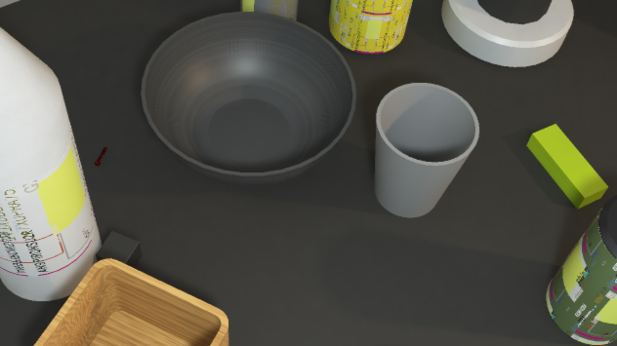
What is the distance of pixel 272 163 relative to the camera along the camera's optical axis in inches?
26.84

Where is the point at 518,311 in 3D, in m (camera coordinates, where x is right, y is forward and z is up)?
(0.163, 0.627, -0.108)

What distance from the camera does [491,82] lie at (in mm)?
759

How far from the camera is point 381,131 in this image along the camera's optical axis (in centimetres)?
59.8

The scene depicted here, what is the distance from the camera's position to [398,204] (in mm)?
650

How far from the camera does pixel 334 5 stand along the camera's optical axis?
0.743 m

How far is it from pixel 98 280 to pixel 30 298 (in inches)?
3.31

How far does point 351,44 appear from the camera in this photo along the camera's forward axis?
75.4cm

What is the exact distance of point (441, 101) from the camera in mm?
635

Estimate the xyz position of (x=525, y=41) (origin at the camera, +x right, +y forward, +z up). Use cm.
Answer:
(20.2, 74.4, 12.2)

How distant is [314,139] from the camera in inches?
27.07

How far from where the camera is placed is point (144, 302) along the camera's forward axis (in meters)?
0.569

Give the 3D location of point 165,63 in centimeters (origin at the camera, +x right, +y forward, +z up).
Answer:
(-11.9, 68.1, 9.1)
